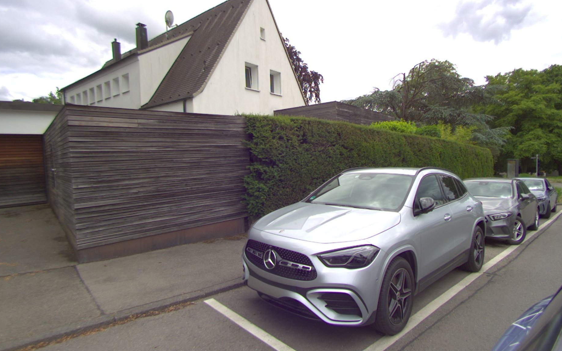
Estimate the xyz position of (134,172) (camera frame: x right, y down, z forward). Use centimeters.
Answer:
(-239, -5, 494)

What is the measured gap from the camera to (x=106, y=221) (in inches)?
185

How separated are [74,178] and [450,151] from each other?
1299 centimetres

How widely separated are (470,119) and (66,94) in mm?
29637

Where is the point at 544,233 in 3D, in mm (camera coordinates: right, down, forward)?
(6667, 1411, 7679)

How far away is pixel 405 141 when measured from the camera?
1016 centimetres

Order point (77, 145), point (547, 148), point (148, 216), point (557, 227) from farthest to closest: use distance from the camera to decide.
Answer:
point (547, 148) → point (557, 227) → point (148, 216) → point (77, 145)

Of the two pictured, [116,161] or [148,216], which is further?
[148,216]

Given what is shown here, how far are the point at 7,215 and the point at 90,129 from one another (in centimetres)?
474

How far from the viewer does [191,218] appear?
220 inches

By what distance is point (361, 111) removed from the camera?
17.0 metres

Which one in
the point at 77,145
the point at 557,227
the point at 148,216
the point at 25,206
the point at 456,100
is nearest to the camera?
the point at 77,145

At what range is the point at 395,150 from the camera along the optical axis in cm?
967

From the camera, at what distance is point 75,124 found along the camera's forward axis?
437cm

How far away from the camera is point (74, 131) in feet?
14.5

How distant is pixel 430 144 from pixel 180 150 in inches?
380

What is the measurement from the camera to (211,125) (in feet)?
19.2

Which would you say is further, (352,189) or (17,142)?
(17,142)

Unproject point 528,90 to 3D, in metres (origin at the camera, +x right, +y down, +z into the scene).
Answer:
(36.72, -12.18, 44.93)

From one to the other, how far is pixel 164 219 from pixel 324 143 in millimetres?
4116

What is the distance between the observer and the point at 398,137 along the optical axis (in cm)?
988

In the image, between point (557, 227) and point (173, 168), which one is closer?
point (173, 168)

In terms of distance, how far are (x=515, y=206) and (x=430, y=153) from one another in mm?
5091
